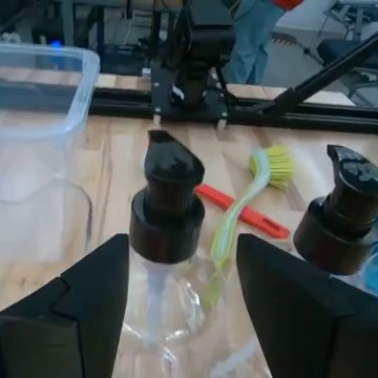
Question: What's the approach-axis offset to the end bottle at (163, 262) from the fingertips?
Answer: 2.5 cm

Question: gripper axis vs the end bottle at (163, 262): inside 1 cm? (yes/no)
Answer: no

